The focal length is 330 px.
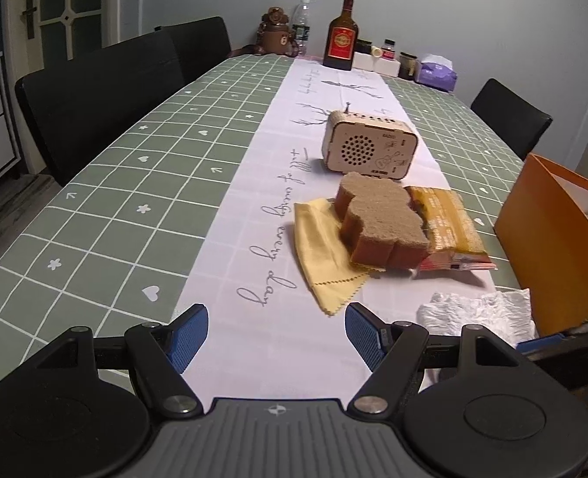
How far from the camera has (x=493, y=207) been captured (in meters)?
0.414

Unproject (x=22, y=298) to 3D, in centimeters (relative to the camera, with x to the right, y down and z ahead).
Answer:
(-21.9, 5.0, 19.3)

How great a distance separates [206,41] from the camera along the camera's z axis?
748 millimetres

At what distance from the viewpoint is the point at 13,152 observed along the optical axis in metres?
1.266

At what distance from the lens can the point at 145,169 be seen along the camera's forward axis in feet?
1.148

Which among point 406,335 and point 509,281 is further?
point 509,281

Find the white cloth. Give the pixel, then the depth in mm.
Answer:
(476, 312), 225 mm

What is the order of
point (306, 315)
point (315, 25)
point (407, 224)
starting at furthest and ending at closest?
point (315, 25), point (407, 224), point (306, 315)

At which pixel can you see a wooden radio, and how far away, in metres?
[367, 146], 0.376 metres

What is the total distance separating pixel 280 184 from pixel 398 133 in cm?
15.7

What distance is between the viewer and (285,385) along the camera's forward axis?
194mm

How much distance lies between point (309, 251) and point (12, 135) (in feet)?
6.228

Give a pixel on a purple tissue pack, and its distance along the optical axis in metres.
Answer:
(436,76), 0.959 metres

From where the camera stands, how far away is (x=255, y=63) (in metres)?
0.827

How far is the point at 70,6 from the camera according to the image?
3.109 feet

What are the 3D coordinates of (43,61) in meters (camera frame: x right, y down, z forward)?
(-1.285, -0.922, 1.123)

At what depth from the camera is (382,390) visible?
6.6 cm

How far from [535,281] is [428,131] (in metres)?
0.422

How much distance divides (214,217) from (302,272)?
10.2cm

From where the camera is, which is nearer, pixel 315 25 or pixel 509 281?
pixel 509 281
